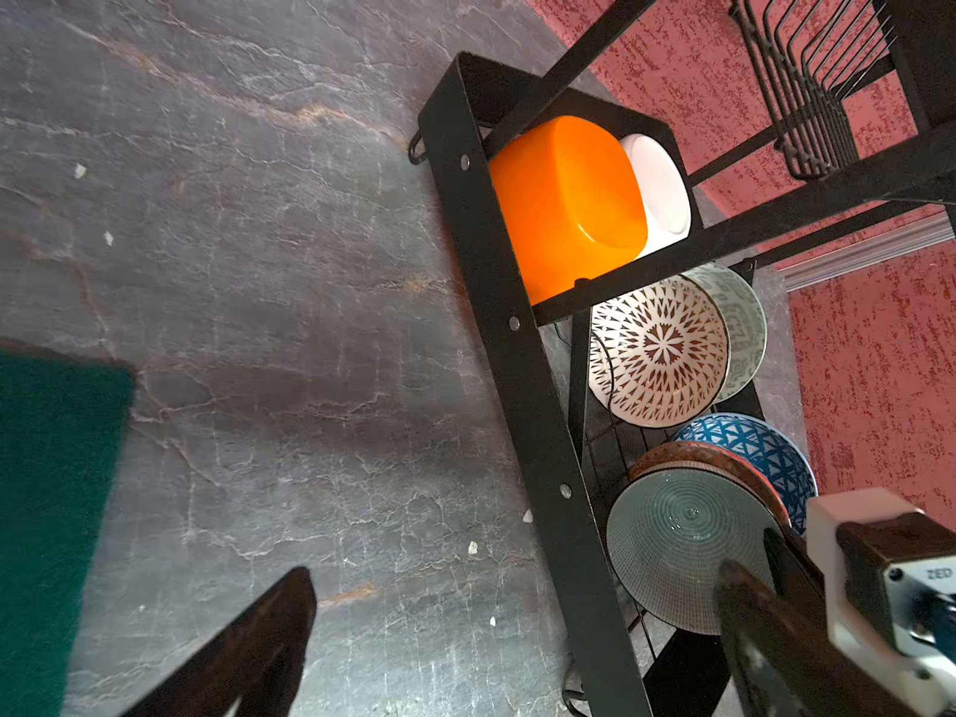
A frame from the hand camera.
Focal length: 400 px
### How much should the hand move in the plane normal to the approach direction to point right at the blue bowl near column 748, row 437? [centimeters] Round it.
Move 19 cm to the right and 11 cm down.

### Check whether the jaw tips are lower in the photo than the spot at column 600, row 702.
No.

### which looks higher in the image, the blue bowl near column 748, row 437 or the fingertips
In the image, the blue bowl near column 748, row 437 appears higher than the fingertips.

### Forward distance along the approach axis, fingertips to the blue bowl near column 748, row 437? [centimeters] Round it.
About 20 cm along the axis.

